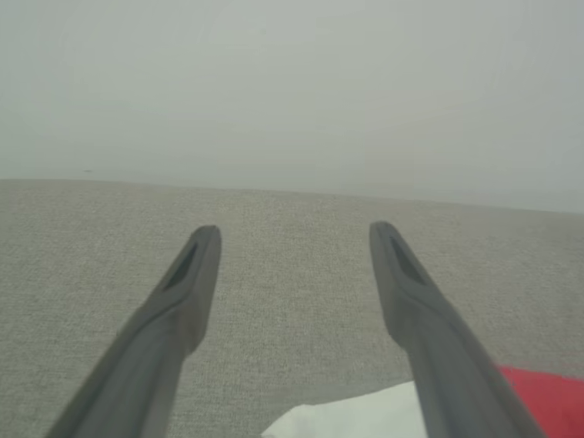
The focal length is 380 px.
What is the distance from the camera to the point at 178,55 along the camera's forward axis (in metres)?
0.512

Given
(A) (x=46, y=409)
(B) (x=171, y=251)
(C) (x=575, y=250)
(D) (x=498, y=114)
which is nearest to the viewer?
(A) (x=46, y=409)

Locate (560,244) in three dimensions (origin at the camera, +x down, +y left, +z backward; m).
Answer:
(0.027, -0.284, -0.381)

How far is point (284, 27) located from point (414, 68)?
0.625 ft

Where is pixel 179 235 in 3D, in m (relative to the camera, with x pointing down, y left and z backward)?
(0.014, 0.099, -0.340)

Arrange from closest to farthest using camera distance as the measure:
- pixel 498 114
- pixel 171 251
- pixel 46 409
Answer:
pixel 46 409
pixel 171 251
pixel 498 114

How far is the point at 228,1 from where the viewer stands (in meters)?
0.480

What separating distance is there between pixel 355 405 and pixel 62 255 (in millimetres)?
247

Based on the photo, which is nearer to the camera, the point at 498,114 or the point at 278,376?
the point at 278,376

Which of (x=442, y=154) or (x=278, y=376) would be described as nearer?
(x=278, y=376)

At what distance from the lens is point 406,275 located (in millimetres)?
83

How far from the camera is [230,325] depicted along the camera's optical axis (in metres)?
0.254

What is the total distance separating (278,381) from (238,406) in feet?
0.086

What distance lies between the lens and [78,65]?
51.7cm

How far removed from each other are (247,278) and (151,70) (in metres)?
0.373

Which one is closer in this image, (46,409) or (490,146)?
(46,409)

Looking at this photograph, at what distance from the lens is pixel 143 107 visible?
54.7 centimetres

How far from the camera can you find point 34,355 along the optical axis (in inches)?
8.95

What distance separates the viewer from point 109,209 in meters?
0.377

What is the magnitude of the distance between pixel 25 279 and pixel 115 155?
343mm

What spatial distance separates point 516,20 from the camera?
1.611 feet

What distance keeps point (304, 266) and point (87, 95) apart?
43.1 cm

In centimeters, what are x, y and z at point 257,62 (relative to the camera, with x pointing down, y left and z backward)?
(-21.6, 4.8, -51.7)
